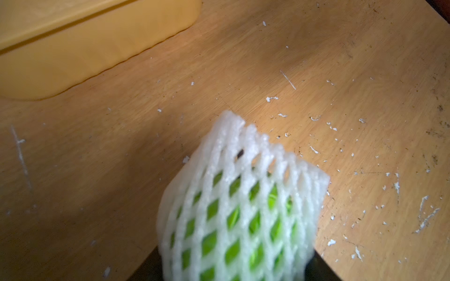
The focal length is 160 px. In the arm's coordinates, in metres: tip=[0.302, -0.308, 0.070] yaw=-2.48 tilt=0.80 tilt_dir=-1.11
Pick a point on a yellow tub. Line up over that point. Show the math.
Yellow tub: at (64, 40)
Where the gripper would land: (218, 218)
Error right in the picture ≈ -0.116 m
Error up in the picture ≈ 0.115 m
Picture right, in the arm's axes = (cos(yaw), sin(yaw)) = (cos(-2.48), sin(-2.48)) = (-0.789, -0.614)
Picture up, in the arm's axes = (-sin(yaw), cos(yaw)) = (0.614, -0.789)
Move = error right × picture right + error up × picture up = -0.116 × (-0.789, -0.614) + 0.115 × (0.614, -0.789) = (0.162, -0.020) m
Goal = tip + move = (0.302, -0.308) + (0.162, -0.020) = (0.464, -0.328) m
Distance to move = √(0.162² + (-0.020)²) = 0.163 m
Lined up before moving (within 0.02 m)? 0.163 ≥ 0.02, so no
